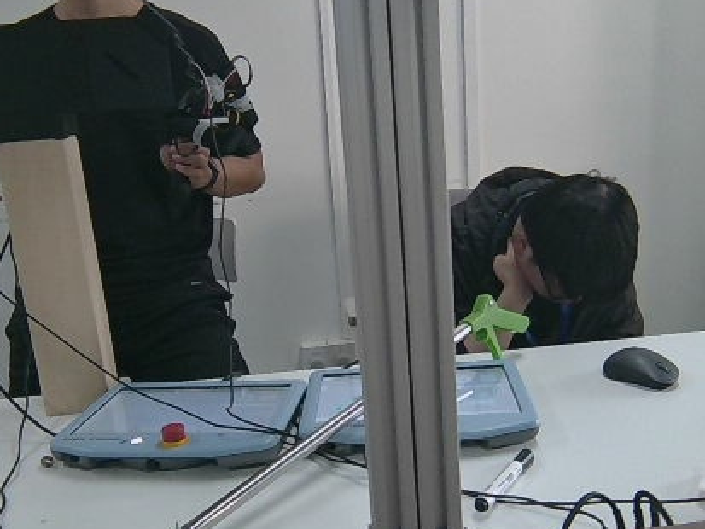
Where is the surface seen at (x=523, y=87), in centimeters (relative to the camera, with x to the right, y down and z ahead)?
(51.1, -52.9, 243.8)

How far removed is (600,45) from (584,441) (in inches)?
70.15

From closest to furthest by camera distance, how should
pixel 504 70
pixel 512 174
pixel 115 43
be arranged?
1. pixel 115 43
2. pixel 512 174
3. pixel 504 70

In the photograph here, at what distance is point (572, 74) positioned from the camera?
2.449 metres

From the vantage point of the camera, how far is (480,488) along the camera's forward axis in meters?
0.862

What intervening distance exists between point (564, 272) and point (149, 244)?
0.737 metres

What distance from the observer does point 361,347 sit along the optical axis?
498mm

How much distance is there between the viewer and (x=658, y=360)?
1121 mm

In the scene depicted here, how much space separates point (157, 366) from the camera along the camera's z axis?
140.4cm

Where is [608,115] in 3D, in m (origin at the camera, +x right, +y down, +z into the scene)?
(0.783, -0.456, 2.489)

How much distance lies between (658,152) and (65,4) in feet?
6.039

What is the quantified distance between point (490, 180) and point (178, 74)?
2.399 feet

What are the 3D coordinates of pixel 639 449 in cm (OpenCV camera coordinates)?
(33.5, 21.7, 92.7)

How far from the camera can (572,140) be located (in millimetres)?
2493

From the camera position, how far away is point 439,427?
52.7 centimetres

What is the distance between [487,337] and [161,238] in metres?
0.632

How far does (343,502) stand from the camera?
33.65 inches

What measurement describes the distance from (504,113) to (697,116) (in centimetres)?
61.2

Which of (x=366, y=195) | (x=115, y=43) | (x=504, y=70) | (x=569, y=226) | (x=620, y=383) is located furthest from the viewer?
(x=504, y=70)

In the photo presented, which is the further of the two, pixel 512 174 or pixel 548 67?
pixel 548 67

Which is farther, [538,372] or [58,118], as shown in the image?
[538,372]

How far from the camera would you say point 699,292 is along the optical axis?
263.4 cm

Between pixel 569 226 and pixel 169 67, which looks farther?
pixel 569 226
